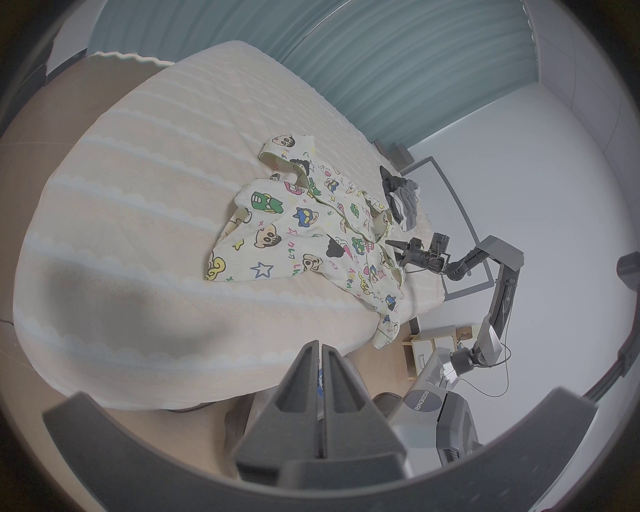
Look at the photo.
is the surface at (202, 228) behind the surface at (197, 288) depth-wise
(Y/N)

Y

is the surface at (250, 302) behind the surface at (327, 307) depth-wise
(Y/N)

N

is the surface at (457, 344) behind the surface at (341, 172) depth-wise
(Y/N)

Y

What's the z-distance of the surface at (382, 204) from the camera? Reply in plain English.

The surface at (382, 204) has a depth from the camera of 0.761 meters.

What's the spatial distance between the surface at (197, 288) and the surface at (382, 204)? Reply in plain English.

The surface at (382, 204) lies at a distance from the surface at (197, 288) of about 0.789 meters.

